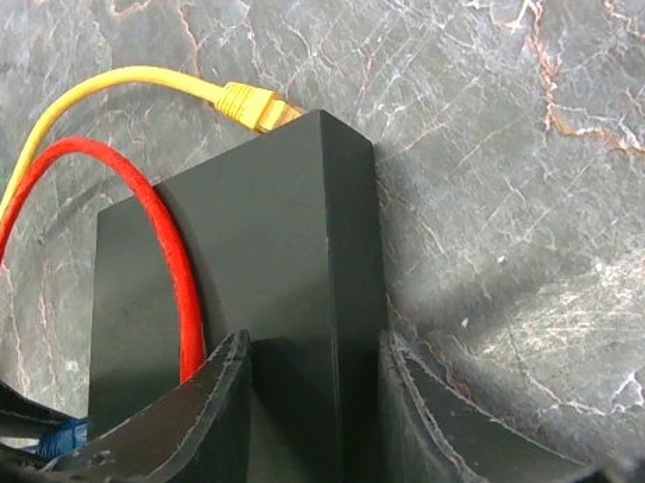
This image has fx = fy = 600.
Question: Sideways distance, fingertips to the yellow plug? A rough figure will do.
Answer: Something like 2 centimeters left.

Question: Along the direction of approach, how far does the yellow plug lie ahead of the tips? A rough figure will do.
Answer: I'd say 9 centimeters.

